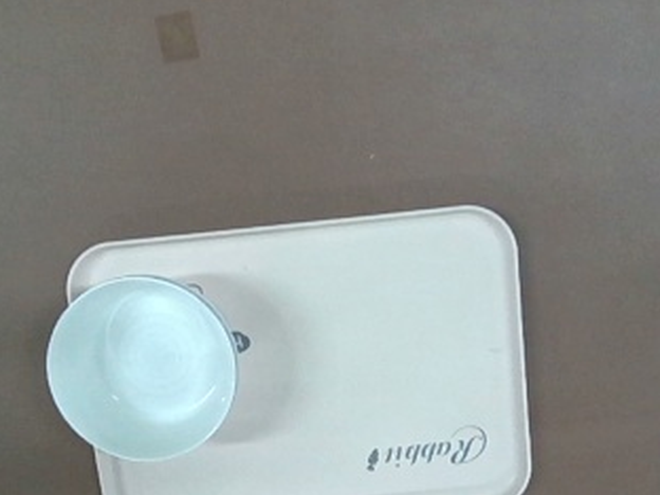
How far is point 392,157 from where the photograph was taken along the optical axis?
55.8cm

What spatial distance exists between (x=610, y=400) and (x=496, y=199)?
0.543 ft

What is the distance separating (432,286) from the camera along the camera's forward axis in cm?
56.3

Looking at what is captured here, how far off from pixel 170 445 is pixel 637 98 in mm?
386

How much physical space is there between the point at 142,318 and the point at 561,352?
0.289 metres

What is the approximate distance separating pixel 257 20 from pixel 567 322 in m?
0.292

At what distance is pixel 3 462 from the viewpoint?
585mm

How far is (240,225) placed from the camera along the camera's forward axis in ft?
1.854

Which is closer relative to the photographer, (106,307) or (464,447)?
(106,307)

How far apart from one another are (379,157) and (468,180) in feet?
0.203

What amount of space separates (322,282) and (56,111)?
0.210 metres

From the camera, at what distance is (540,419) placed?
1.873 ft

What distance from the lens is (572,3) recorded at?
1.792 feet

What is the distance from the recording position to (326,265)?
0.564 metres

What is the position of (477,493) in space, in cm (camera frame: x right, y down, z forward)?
(10.6, 17.8, 57.4)

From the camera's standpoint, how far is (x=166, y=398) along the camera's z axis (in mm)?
555

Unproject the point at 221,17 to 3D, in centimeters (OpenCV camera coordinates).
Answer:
(-7.0, -14.7, 55.4)

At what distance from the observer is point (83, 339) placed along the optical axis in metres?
0.533

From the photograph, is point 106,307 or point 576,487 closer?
point 106,307

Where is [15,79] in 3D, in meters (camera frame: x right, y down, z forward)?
(-0.206, -0.109, 0.561)
